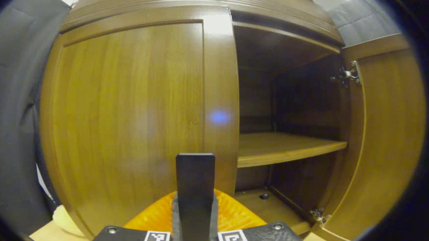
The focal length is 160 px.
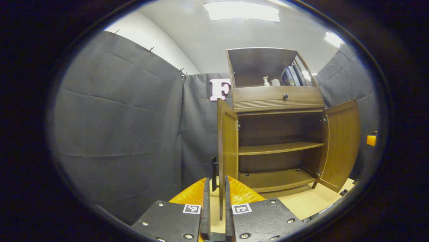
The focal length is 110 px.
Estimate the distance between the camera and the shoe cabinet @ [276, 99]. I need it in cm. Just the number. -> 58.3
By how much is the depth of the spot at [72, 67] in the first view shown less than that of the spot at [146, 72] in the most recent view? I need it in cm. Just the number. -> 75.3
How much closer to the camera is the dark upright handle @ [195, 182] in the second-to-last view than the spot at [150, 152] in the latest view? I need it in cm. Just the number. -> 70.9
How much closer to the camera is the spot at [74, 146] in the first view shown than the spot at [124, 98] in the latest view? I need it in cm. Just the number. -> 51.4
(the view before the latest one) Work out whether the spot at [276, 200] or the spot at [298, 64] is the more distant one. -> spot at [276, 200]
